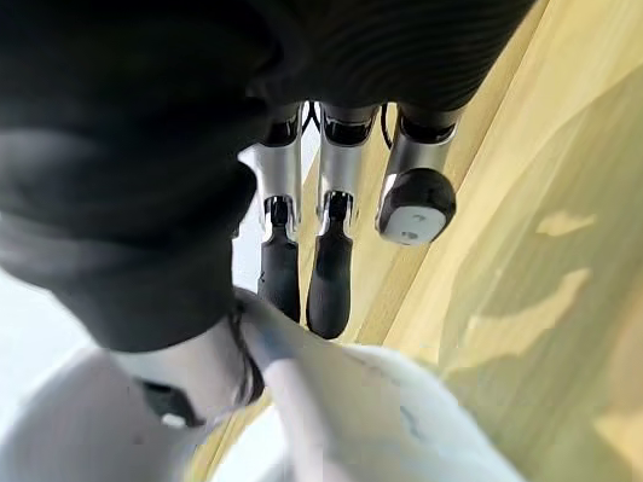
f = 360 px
i need the depth for the spot at pixel (140, 431)
(Unit: centimetres)

6.2 centimeters.

Which has the larger depth value, the spot at pixel (293, 329) or the spot at pixel (519, 307)?

The spot at pixel (519, 307).

Taking depth into account, what's the distance between the spot at pixel (293, 329) and the spot at pixel (428, 158)? (Unit: centimetres)

6.5 centimeters.

What is the distance between the camera and the spot at pixel (428, 158)? (Unit: centimetres)

10.9 centimeters.

Is distance camera to the spot at pixel (193, 342) smaller than 4.4 centimeters? Write 1 for yes and 0 for no.

0

How far from the spot at pixel (140, 431) is the spot at pixel (519, 307)? (Unit: centimetres)

9.2 centimeters.

